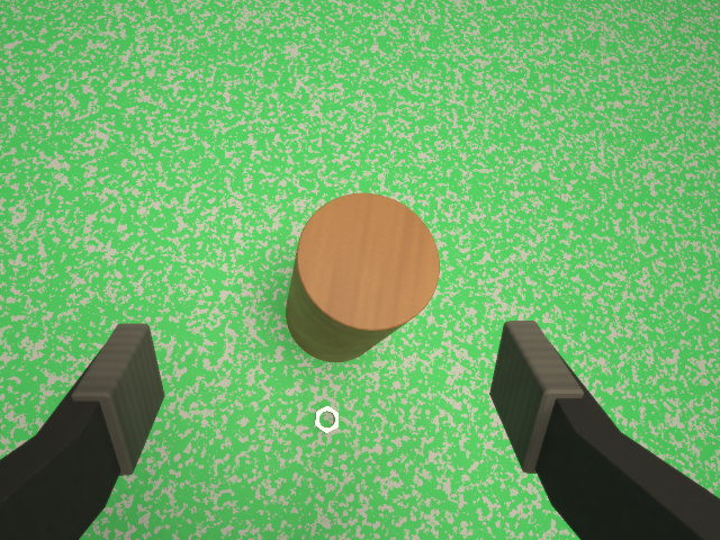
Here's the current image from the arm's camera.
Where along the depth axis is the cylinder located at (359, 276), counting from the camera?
It's roughly 0.148 meters from the lens.

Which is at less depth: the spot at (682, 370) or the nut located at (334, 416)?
Looks like the nut located at (334, 416).

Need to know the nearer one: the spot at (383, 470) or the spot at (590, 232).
The spot at (383, 470) is nearer the lens.

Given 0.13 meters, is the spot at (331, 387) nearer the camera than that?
no

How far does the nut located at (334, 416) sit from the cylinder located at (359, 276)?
I get 0.083 meters.

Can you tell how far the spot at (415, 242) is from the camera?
That's 0.155 meters.

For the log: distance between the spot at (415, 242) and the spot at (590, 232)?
Approximately 0.149 meters.

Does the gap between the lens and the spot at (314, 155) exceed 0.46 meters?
no

